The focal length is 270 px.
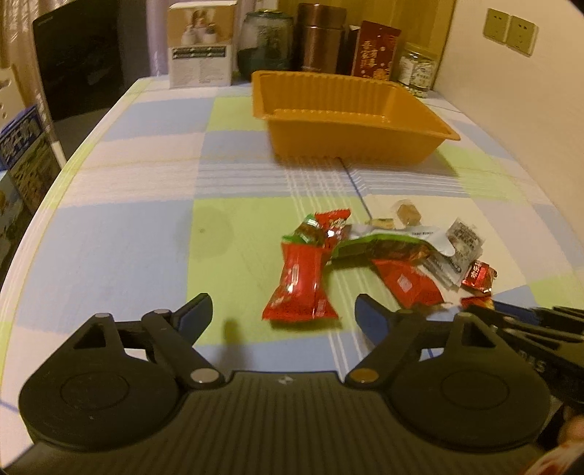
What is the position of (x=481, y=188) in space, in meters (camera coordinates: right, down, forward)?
(0.302, -0.065, 0.335)

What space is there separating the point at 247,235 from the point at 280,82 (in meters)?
0.304

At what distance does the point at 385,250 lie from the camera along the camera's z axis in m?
0.212

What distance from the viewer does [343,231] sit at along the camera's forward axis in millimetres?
218

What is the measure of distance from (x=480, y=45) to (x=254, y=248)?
2.516 feet

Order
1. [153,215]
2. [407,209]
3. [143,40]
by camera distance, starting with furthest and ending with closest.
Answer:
[143,40], [407,209], [153,215]

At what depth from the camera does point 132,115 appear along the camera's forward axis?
0.391 metres

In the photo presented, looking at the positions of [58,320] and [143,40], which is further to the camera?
[143,40]

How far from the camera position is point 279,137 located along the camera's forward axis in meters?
0.297

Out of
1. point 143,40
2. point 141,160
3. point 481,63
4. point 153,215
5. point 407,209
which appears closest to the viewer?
point 153,215

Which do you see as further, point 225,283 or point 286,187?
point 286,187

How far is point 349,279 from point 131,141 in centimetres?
34.0

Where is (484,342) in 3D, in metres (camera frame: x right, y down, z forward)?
(0.067, 0.038, 0.068)

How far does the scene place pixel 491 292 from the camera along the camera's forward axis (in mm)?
200

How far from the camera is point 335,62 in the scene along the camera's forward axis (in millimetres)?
532

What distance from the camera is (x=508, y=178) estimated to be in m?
0.376

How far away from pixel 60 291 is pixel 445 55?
988 millimetres

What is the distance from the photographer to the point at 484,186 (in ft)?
1.117

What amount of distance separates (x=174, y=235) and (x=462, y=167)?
42.5 cm

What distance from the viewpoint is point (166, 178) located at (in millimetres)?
281

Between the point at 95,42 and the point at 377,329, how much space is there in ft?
2.863

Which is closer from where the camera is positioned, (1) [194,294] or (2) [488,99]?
(1) [194,294]

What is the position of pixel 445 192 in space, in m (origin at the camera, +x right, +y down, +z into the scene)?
(0.212, -0.051, 0.314)
